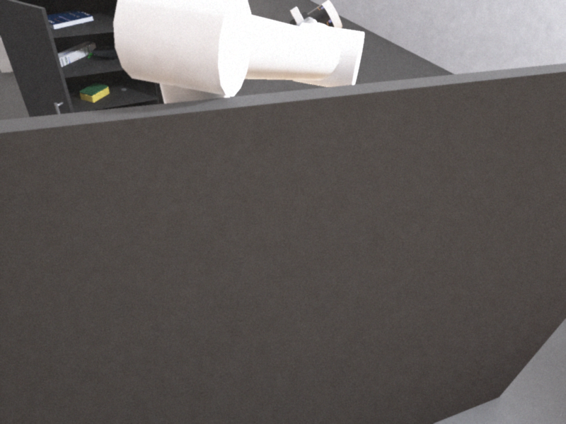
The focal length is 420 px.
Input: Is the point at (303, 68) more distant from the camera than 0.4 m? Reply YES or NO.
Output: YES
Input: Could you estimate how far the point at (296, 61) is from the camera?
Output: around 0.493 m
Input: How far back from the lens is the point at (169, 2)?
Output: around 0.335 m
Input: Looking from the camera, how much further away is the point at (155, 93) than the point at (126, 2)?
Output: around 1.630 m
